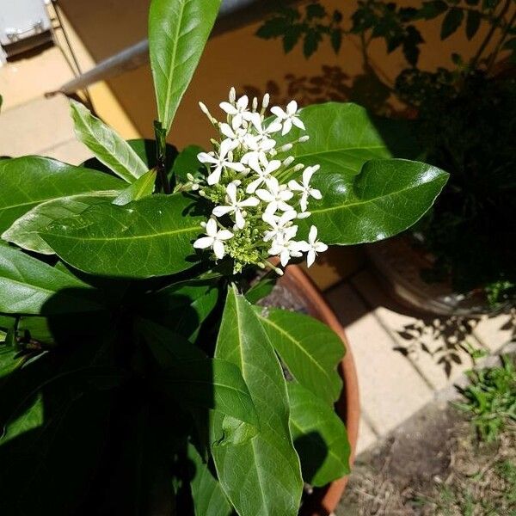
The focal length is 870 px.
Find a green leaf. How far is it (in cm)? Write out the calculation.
Location: (129, 237)
Opposite edges: (43, 239), (201, 230)
Apparent size = sqrt((201 - 43)^2 + (239 - 230)^2) = 158 px
True size ≈ 11.2 cm
Distance from the camera = focal length * true size / apparent size = 870 * 11.2 / 158 = 61.7 cm
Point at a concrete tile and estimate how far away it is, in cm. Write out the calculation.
Location: (377, 365)
Opposite edges: (340, 285), (403, 420)
Apparent size = sqrt((403 - 340)^2 + (420 - 285)^2) = 149 px
True size ≈ 21.4 cm
Distance from the camera = focal length * true size / apparent size = 870 * 21.4 / 149 = 125.0 cm
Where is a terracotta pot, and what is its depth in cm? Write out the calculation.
Location: (347, 394)
Opposite edges: (297, 267), (335, 507)
Apparent size = sqrt((335 - 297)^2 + (507 - 267)^2) = 243 px
True size ≈ 27.8 cm
Distance from the camera = focal length * true size / apparent size = 870 * 27.8 / 243 = 99.5 cm
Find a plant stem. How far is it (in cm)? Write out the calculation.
Location: (161, 159)
Opposite edges: (156, 120), (165, 193)
Apparent size = sqrt((165 - 156)^2 + (193 - 120)^2) = 74 px
True size ≈ 5.7 cm
Distance from the camera = focal length * true size / apparent size = 870 * 5.7 / 74 = 67.0 cm
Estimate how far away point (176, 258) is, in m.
0.641
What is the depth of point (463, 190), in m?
1.082
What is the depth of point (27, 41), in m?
1.288
